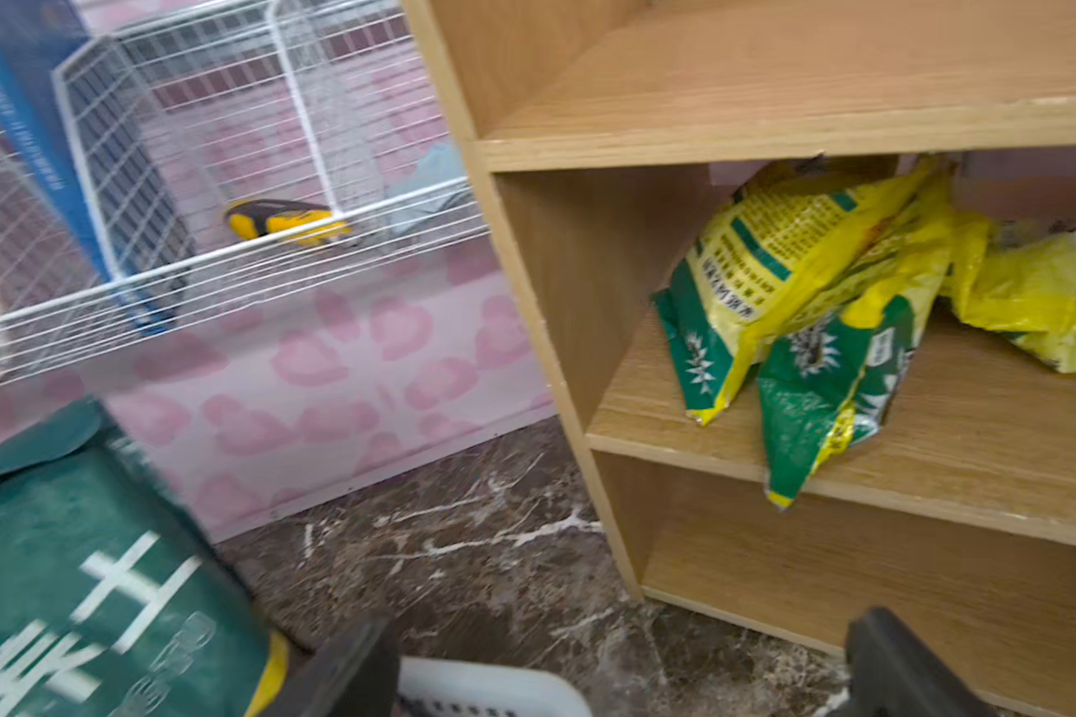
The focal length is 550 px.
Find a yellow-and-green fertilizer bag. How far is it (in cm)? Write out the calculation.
Location: (836, 366)
Opposite edges: (768, 459), (953, 230)
Size in the image = √((953 − 768)² + (459 − 230)²) = 294 px
True size ≈ 11.9 cm
Distance from the camera = focal length × true size / size in the image = 550 × 11.9 / 294 = 22.3 cm
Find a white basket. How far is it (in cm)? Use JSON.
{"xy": [517, 713], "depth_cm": 27.6}
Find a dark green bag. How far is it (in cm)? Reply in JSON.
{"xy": [56, 651], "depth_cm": 18.2}
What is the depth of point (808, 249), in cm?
26.1
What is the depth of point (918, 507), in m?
0.233
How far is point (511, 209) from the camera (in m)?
0.225
